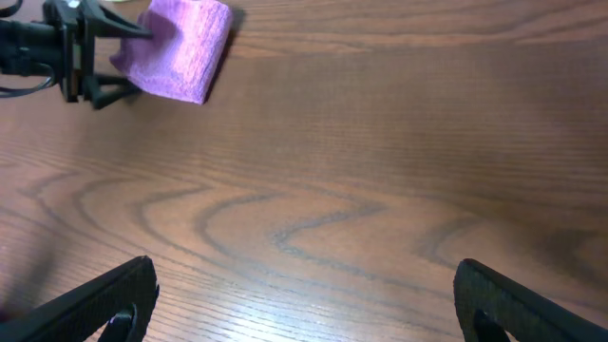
- Estimate the vertical offset, in the end effector's frame, from the end-effector axis to the purple cloth at pixel column 167, row 63.
[a] up: 1.2 in
[b] down: 1.2 in
- a
- How far does the TCP still need to travel forward to reach the level of the purple cloth at pixel column 167, row 63?
[a] 9.1 in
[b] 22.2 in
[c] 5.8 in
[d] 14.2 in
- d
- I'm aiming for the purple cloth at pixel column 167, row 63: left or right from here?
[a] right
[b] left
- b
